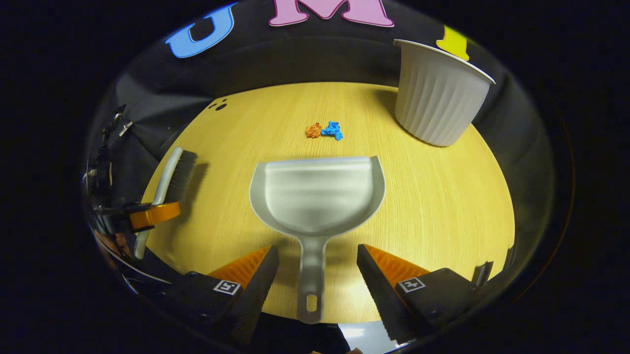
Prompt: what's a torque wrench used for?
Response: It tightens bolts to a set torque so they aren't too loose or too tight.

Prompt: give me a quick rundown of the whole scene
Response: A light wood-grain table holds a grey dustpan in the middle, with small orange and blue crumpled bits beyond it. A pale ribbed bin stands at the back right and a brush is on the left. Gripper fingers with orange parts show at the bottom, and big colored letters hang on the dark backdrop behind.

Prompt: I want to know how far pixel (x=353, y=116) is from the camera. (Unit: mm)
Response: 339

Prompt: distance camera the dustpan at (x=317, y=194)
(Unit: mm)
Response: 236

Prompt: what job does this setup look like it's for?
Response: Sweeping up small scraps

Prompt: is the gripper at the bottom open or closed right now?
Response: It's open, with its two fingers spread apart.

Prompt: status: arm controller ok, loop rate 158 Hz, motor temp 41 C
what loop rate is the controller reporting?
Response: 158 Hz

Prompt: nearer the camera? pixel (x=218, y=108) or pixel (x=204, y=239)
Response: pixel (x=204, y=239)

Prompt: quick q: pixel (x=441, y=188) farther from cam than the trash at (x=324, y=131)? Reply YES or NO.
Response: NO

